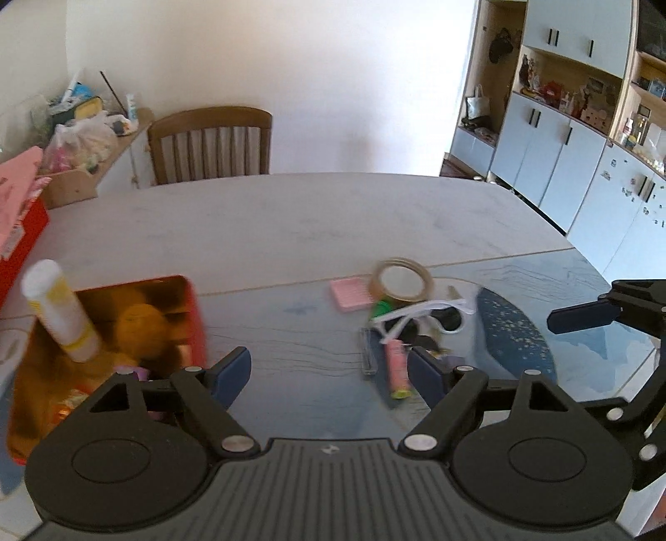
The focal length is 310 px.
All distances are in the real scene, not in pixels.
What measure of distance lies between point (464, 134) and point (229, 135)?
2.462 m

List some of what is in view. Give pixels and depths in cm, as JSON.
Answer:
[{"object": "pink tube", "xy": [396, 368], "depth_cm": 27.7}, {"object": "wooden chair", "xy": [210, 144], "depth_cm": 100.7}, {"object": "tape roll", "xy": [402, 279], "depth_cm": 36.1}]

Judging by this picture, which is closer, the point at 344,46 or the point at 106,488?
the point at 106,488

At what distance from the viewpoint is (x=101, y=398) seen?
7.1 cm

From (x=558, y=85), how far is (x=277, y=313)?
2833mm

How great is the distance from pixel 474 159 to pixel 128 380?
121.92 inches

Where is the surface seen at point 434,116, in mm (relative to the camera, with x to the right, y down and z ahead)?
(473, -731, 1221)

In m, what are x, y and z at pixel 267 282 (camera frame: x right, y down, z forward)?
(-0.075, 0.006, 0.364)

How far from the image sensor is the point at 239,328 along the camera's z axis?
0.311 meters

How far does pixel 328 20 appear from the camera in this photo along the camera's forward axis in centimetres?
84.1

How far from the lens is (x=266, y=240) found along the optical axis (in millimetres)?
423

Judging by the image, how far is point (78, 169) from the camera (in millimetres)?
445

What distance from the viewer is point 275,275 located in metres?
0.374

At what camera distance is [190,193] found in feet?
1.663

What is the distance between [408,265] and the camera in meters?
0.378

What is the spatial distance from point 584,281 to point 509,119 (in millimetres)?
2310

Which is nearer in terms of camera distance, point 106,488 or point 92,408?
point 106,488

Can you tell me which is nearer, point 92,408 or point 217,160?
point 92,408
